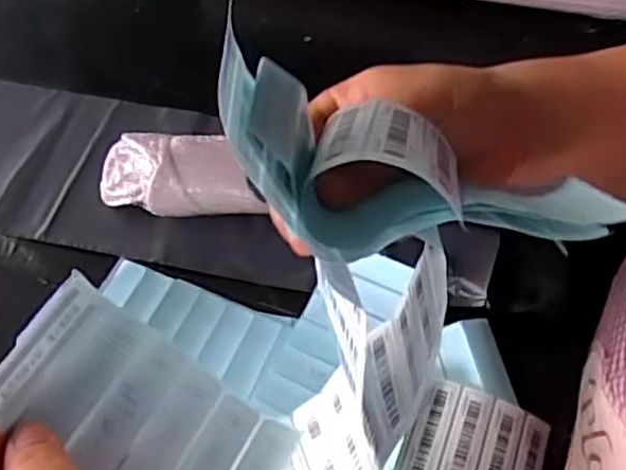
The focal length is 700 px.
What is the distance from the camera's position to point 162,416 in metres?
0.315

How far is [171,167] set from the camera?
51.4 centimetres

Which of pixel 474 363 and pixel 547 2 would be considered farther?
pixel 547 2

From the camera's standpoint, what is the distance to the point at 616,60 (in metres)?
0.364

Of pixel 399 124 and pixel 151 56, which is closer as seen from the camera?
pixel 399 124

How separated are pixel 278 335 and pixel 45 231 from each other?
7.92 inches

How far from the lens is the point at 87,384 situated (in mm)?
303

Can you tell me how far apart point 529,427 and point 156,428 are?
25.2 centimetres

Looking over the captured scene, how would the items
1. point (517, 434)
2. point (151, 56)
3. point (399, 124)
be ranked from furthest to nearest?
1. point (151, 56)
2. point (517, 434)
3. point (399, 124)

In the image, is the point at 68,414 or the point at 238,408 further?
the point at 238,408

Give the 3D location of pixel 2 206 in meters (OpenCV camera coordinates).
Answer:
(-0.248, -0.023, 0.562)

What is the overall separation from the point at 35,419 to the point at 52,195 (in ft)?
1.039

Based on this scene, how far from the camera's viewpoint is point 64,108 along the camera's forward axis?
2.036 feet

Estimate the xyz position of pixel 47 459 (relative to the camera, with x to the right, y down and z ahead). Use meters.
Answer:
(-0.096, 0.081, 0.259)

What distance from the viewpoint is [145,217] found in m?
0.545

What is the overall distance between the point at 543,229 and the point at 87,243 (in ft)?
1.249

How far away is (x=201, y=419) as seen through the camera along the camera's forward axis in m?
0.324

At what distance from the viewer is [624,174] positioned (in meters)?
0.351

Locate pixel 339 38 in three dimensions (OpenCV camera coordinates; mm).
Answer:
(28, -207, 728)

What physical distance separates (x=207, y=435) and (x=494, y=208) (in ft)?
0.542

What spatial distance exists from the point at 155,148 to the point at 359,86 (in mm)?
237

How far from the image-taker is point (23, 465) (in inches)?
10.11

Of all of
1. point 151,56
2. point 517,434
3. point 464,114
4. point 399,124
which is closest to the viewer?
point 399,124
